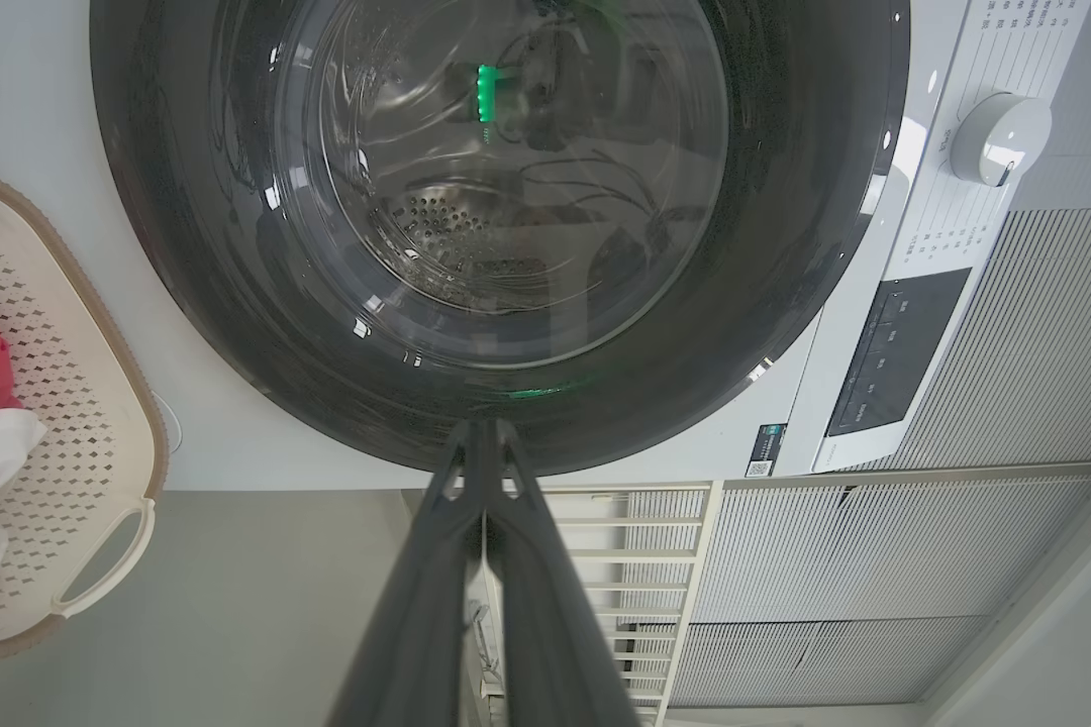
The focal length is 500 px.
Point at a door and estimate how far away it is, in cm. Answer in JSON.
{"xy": [501, 202], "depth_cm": 36.8}
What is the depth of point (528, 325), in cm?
39.5
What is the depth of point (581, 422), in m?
0.386
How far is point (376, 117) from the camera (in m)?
0.346
